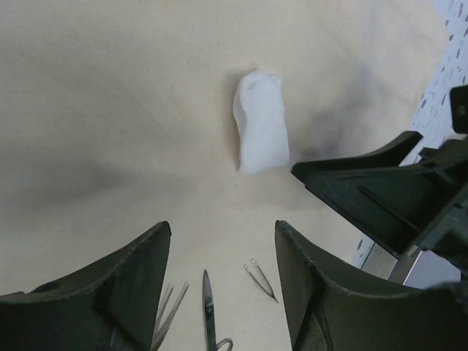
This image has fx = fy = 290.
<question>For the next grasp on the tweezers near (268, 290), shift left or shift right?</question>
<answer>right</answer>
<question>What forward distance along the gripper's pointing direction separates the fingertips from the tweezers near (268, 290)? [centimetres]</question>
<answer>approx. 3.8 cm</answer>
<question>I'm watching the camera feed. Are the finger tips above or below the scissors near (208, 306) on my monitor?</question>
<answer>above</answer>
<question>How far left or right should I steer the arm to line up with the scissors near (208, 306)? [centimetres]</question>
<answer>1.9 cm left</answer>
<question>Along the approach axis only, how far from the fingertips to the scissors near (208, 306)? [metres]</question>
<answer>approx. 0.005 m</answer>
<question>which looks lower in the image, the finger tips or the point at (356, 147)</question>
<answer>the finger tips</answer>
